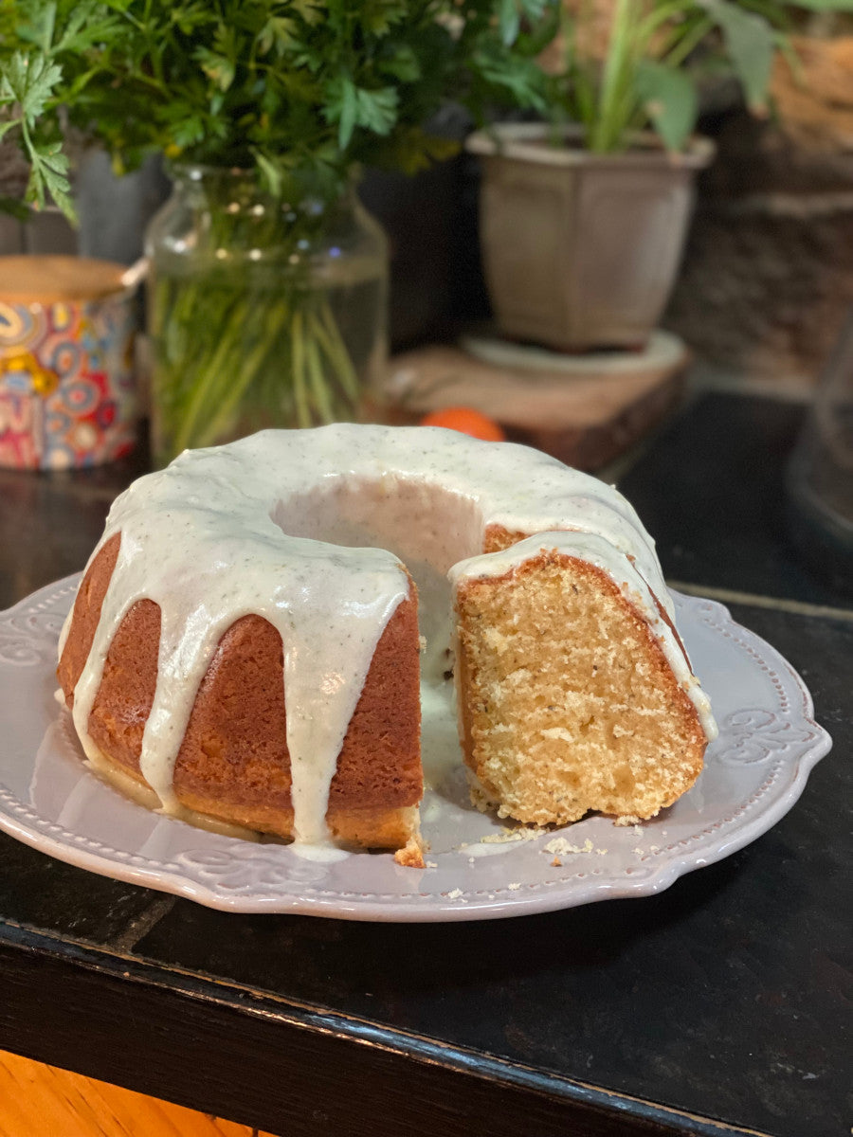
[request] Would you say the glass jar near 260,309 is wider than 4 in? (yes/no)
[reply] Yes
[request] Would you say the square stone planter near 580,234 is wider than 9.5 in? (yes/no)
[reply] No
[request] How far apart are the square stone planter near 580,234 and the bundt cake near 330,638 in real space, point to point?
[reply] About 27.5 in
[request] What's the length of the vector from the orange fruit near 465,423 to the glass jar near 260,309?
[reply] About 6.0 in
